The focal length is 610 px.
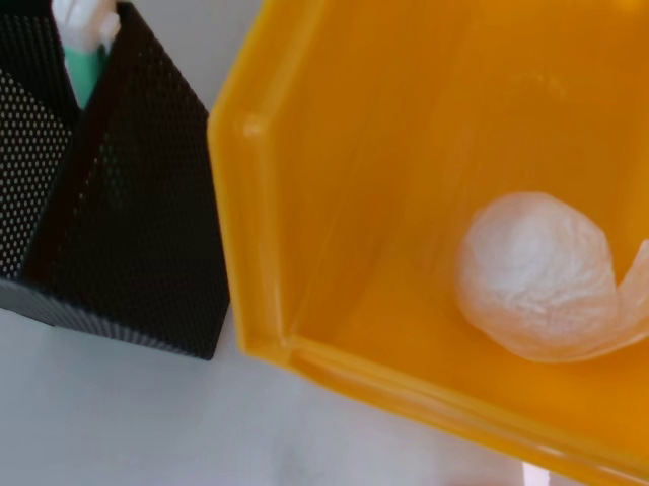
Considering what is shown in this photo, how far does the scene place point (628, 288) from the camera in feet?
0.555

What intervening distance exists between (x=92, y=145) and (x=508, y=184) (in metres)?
0.150

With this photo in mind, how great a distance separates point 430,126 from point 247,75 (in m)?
0.136

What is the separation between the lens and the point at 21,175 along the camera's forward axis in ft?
0.708

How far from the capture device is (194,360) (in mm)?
229

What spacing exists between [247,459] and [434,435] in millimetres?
64

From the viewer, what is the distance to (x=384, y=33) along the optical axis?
172 mm

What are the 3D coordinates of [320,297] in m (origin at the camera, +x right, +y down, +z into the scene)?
(-0.003, 0.015, 0.177)

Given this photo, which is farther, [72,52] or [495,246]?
[495,246]

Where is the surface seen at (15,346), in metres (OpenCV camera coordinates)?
(-0.125, 0.041, 0.245)

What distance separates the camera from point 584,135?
0.758 feet

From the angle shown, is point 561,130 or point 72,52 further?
point 561,130

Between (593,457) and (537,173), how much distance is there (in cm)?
11.4

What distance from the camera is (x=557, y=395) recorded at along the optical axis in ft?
0.654

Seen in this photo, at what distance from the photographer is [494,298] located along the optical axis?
0.175m

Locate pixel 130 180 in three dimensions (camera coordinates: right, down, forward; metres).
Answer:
(-0.051, -0.016, 0.157)

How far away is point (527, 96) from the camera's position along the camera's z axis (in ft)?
0.792

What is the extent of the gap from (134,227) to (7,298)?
0.041 metres

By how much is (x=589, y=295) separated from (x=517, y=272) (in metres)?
0.019

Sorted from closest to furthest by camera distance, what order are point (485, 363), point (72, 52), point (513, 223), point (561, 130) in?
point (72, 52), point (513, 223), point (485, 363), point (561, 130)

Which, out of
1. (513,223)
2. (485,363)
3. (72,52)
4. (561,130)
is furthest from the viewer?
(561,130)

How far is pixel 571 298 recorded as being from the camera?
166 millimetres

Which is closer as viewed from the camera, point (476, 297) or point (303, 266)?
point (303, 266)
